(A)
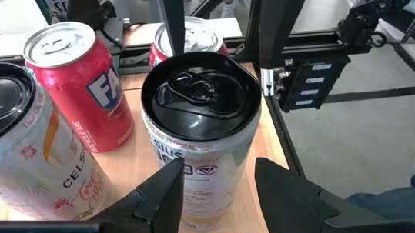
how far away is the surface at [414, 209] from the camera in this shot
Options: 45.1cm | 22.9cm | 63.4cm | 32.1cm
63.4cm
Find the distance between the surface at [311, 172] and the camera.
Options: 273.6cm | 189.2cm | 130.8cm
130.8cm
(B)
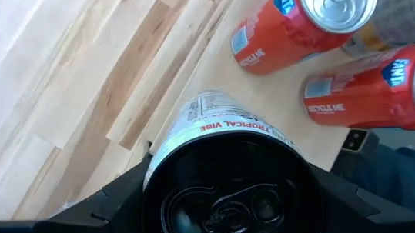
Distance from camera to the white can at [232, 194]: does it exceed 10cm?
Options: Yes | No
No
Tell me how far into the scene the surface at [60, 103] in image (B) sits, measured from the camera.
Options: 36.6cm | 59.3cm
36.6cm
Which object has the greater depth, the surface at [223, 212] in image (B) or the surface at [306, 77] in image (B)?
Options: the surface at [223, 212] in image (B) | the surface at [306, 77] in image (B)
the surface at [306, 77] in image (B)
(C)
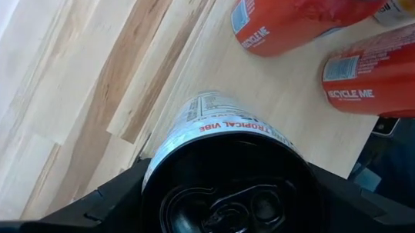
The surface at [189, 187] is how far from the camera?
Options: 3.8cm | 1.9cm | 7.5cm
7.5cm
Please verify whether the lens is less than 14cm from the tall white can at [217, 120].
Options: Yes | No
Yes
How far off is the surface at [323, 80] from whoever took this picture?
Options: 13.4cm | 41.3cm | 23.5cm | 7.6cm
23.5cm
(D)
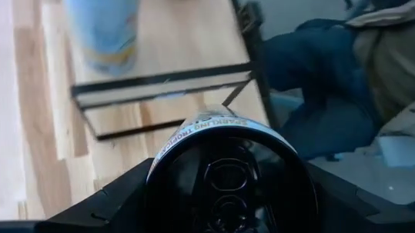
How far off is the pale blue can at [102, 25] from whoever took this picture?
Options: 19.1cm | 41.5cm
19.1cm
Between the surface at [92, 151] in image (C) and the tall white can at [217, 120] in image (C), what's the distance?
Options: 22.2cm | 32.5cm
32.5cm
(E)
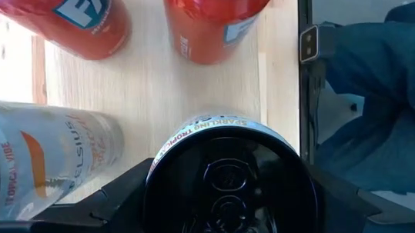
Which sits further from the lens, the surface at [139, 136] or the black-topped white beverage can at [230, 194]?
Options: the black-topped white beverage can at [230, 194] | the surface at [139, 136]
the surface at [139, 136]
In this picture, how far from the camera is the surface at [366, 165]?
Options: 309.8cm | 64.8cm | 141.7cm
64.8cm
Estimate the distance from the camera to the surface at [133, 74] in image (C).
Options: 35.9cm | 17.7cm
35.9cm
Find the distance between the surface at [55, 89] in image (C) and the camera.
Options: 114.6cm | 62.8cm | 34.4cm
34.4cm
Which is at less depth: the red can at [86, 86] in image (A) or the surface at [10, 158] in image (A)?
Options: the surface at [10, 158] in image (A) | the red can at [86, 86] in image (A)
the surface at [10, 158] in image (A)
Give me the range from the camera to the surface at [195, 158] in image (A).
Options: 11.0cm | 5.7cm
11.0cm
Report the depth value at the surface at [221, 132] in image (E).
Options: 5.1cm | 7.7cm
7.7cm
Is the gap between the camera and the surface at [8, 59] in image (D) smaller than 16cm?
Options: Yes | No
No
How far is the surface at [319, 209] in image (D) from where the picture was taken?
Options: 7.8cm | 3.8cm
7.8cm
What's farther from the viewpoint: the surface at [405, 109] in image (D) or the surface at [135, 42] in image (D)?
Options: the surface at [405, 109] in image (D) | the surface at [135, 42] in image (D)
the surface at [405, 109] in image (D)
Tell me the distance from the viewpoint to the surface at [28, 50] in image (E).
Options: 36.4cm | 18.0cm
36.4cm
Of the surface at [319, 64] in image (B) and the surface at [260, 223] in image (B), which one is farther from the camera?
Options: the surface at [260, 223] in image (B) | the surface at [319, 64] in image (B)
the surface at [319, 64] in image (B)
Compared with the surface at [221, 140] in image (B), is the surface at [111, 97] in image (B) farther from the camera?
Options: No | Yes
Yes
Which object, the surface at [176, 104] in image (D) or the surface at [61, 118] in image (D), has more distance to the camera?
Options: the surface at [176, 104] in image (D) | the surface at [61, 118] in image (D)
the surface at [176, 104] in image (D)
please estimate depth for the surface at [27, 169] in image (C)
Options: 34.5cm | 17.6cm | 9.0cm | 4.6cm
34.5cm
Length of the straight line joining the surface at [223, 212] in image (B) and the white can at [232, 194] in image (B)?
0.7cm
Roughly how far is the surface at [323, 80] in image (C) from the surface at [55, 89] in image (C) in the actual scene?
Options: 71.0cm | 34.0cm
34.0cm
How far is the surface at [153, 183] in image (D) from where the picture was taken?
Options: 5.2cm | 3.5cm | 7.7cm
7.7cm
